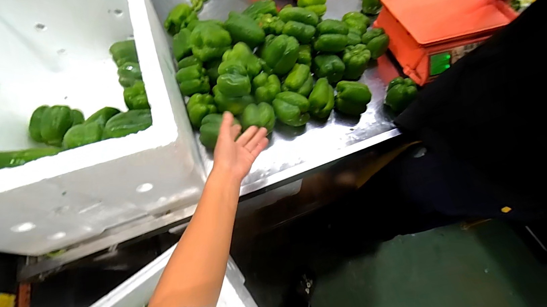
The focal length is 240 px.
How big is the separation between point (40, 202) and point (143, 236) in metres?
0.189

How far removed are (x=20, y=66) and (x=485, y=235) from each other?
1.899m

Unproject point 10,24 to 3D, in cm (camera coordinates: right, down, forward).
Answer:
(-61.2, -29.9, 55.9)

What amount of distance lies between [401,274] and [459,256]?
11.19 inches

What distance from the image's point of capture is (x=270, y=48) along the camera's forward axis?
1.938 feet

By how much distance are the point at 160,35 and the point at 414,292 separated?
1.488m

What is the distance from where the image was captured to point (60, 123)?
0.526 m

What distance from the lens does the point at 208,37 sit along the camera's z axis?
1.950ft

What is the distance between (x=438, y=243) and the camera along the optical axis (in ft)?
3.871

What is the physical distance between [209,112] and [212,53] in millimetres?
159

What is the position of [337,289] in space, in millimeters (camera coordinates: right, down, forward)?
(297, 633, 1122)

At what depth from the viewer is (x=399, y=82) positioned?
0.616m

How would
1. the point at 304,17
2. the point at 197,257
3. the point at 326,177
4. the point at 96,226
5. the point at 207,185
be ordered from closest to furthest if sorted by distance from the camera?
the point at 197,257 < the point at 207,185 < the point at 96,226 < the point at 304,17 < the point at 326,177

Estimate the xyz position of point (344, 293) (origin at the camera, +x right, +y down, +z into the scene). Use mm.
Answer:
(329, 650, 1116)

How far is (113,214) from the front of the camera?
456mm

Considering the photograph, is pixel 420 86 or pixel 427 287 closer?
pixel 420 86

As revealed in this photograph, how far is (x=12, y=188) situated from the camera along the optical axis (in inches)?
11.24

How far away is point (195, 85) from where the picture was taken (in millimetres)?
591

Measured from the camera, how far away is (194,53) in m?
0.629

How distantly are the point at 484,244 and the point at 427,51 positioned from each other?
1059 millimetres

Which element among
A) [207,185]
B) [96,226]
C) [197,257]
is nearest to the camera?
[197,257]

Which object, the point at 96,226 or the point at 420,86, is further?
the point at 420,86

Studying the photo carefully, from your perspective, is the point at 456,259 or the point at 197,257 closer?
the point at 197,257
